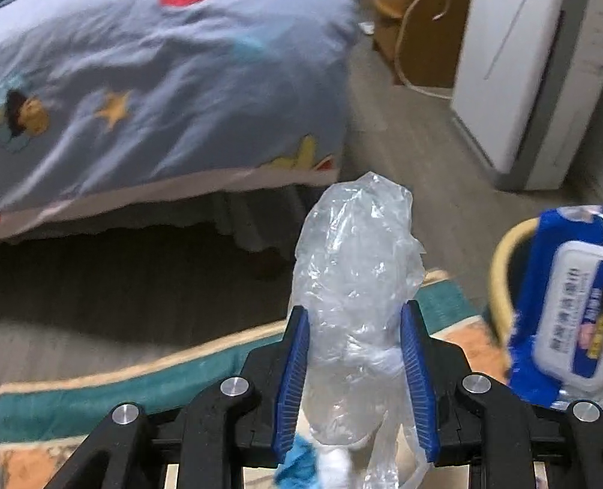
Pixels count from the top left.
Prompt: quick q: pixel (377, 188) farther from cam than the light blue quilt at (116, 68)? (yes/no)
Response: No.

Prompt: quick q: the wooden cabinet at (417, 15) farther from cam than pixel (315, 243)? (yes/no)
Response: Yes.

Prompt: quick q: pixel (231, 72) farther from cam than pixel (138, 311)? (yes/no)
Response: No.

Prompt: quick q: pixel (83, 304) farther from cam than pixel (261, 130)? (yes/no)
Response: Yes.

Prompt: What's the z-distance of pixel (266, 16) from the camera?
Response: ~33.4 cm.

